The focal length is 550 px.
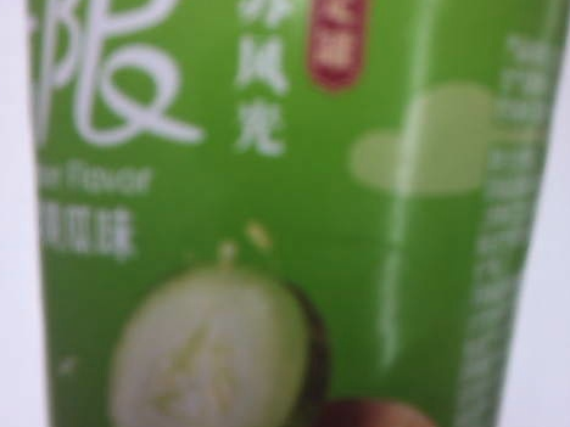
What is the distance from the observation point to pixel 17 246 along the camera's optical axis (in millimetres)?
286

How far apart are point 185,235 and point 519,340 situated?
0.234m

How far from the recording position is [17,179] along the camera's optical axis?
11.38 inches

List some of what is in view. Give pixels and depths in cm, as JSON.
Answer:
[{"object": "tub", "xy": [289, 235], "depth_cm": 5.4}]

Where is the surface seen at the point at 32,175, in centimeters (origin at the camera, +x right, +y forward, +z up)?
(-12.6, 28.8, 1.9)

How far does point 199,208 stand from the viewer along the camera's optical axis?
5.5 centimetres

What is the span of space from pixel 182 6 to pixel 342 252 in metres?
0.028

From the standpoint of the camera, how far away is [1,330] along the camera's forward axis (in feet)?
0.931

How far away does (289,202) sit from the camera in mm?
53

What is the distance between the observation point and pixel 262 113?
0.053 m

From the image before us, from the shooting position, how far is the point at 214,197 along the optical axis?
0.054 meters

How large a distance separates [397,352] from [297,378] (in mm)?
11

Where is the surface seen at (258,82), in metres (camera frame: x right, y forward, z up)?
(-0.002, 0.052, 0.012)

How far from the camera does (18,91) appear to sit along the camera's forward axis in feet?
0.960
